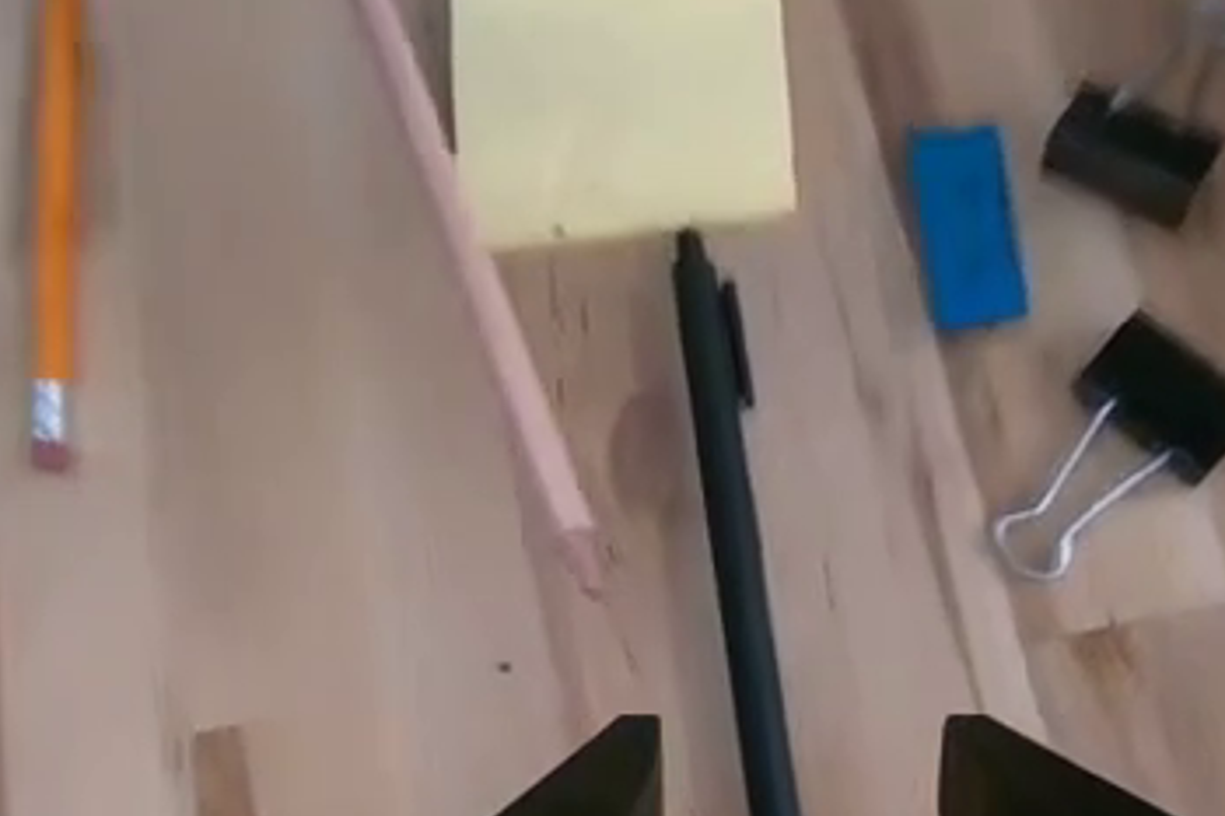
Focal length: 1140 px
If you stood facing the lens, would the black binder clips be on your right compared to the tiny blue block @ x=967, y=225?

no

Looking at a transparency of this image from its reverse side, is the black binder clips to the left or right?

left

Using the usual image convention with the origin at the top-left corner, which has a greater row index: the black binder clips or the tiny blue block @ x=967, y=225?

the black binder clips

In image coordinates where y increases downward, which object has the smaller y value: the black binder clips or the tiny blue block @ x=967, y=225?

the tiny blue block

